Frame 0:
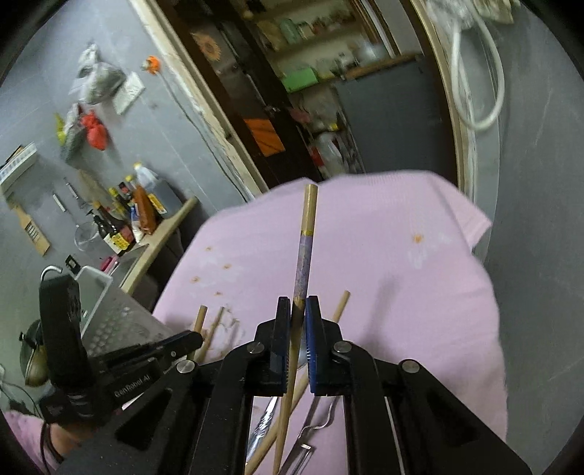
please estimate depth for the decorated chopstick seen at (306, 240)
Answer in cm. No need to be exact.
12 centimetres

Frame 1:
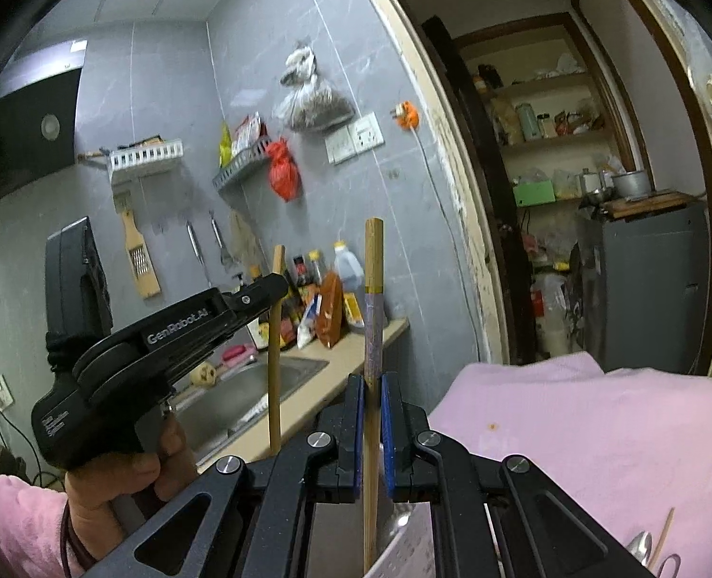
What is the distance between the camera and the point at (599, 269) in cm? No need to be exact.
76 centimetres

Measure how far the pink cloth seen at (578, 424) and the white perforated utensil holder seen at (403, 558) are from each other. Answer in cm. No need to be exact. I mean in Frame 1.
27 centimetres

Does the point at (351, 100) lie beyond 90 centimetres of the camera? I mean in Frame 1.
no

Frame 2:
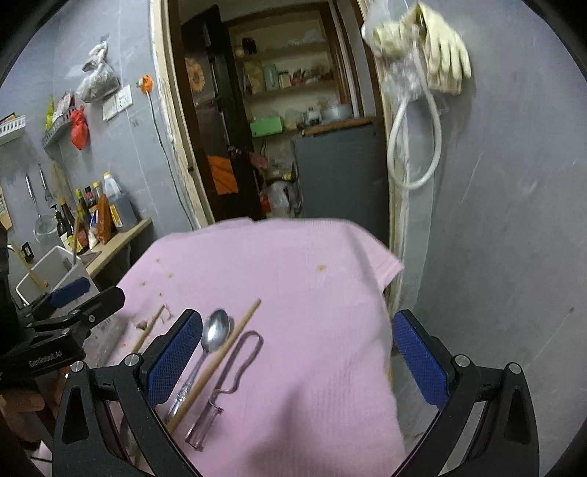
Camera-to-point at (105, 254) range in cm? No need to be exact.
55 centimetres

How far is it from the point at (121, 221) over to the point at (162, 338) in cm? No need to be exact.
87 centimetres

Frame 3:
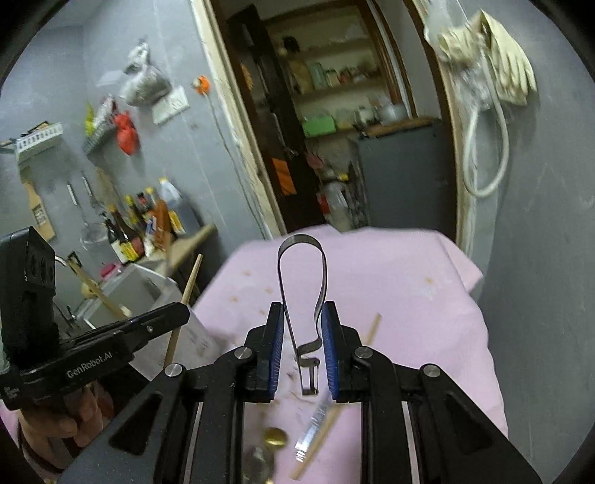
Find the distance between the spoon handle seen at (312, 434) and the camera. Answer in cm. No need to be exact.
18 centimetres

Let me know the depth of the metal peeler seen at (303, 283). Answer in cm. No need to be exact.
39 centimetres

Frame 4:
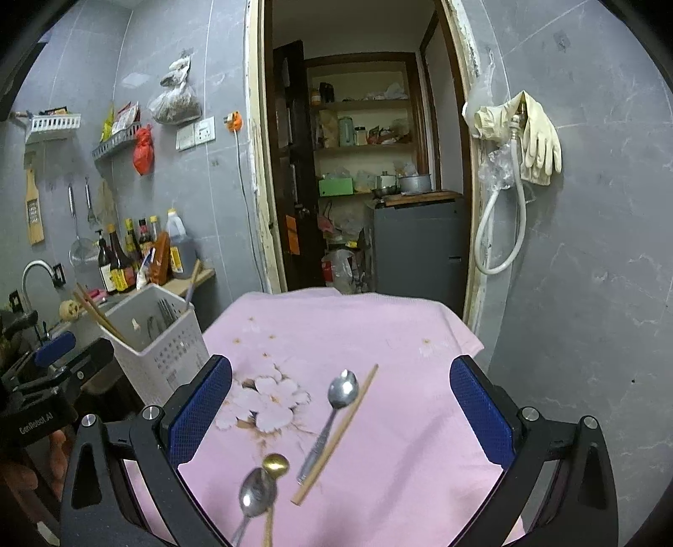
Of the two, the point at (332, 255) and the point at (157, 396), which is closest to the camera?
the point at (157, 396)

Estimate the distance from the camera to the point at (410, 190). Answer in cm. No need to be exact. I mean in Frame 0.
27 centimetres

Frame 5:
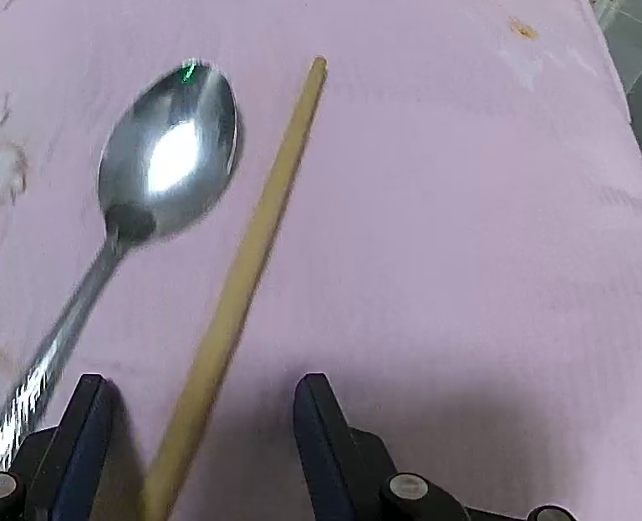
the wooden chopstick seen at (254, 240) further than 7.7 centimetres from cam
yes

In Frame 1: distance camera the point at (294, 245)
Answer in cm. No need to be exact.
96 centimetres

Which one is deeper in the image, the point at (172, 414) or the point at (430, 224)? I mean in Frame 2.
the point at (430, 224)

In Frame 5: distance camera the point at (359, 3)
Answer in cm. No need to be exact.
20 centimetres

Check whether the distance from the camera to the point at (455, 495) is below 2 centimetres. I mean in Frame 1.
no

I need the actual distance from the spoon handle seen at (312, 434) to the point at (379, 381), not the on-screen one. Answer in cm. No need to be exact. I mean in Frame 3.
19 centimetres

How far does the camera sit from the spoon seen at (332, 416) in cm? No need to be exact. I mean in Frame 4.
29 centimetres

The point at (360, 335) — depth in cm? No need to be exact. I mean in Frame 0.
17 centimetres

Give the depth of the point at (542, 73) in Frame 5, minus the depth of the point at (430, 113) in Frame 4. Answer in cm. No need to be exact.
-130 centimetres

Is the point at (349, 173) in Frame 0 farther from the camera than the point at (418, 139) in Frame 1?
yes

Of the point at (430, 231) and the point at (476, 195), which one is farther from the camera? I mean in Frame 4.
the point at (430, 231)

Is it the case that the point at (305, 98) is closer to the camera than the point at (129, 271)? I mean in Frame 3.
no

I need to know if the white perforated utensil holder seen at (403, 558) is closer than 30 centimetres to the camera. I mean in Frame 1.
yes

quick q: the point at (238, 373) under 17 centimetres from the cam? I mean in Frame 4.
no

